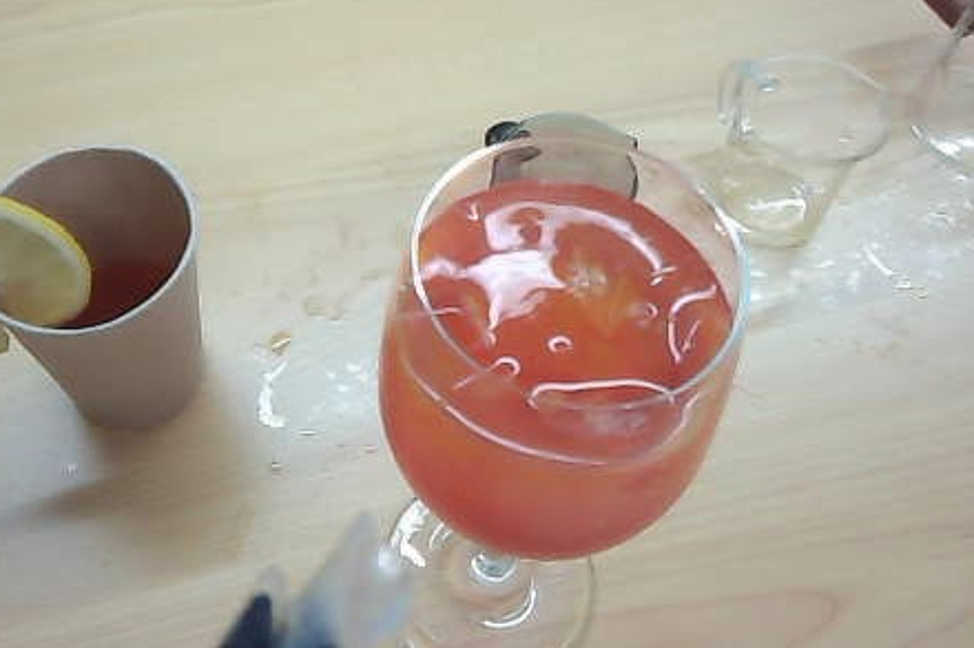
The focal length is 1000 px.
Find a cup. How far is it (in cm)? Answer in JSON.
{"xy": [806, 116], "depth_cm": 48.2}
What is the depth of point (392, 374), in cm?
21.2
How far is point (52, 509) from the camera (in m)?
0.371
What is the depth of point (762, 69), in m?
0.500
